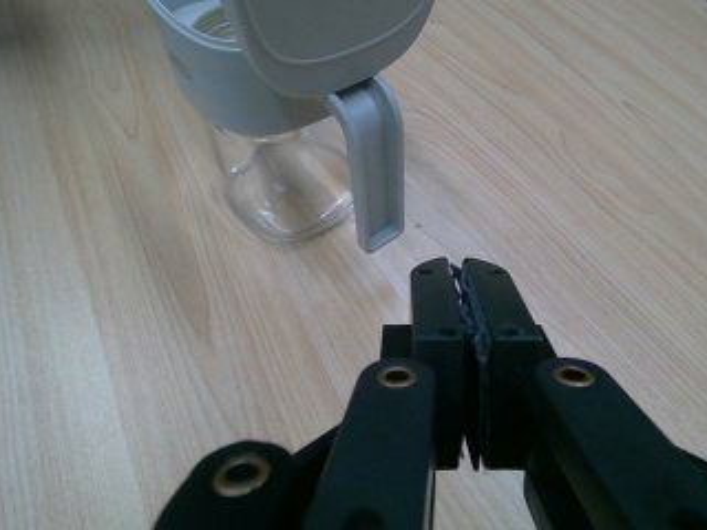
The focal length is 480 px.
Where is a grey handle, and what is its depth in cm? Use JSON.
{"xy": [361, 104], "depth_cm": 16.9}
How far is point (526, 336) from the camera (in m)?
0.08
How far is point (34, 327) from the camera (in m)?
0.20
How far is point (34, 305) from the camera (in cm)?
21.0
